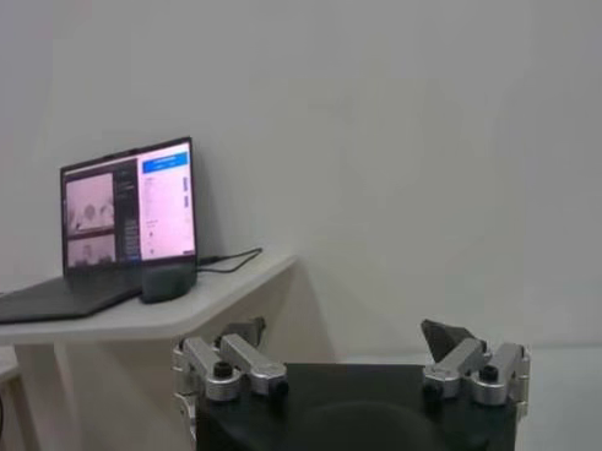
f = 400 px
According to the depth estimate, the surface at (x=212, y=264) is 787 mm from the camera.
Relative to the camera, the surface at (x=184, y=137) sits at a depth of 813 mm.
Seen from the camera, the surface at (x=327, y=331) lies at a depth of 776 mm.
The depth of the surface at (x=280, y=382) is 154 mm.
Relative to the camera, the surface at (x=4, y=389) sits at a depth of 1120 mm.
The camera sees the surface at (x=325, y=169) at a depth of 732 mm.
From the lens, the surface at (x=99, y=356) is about 1029 mm away.
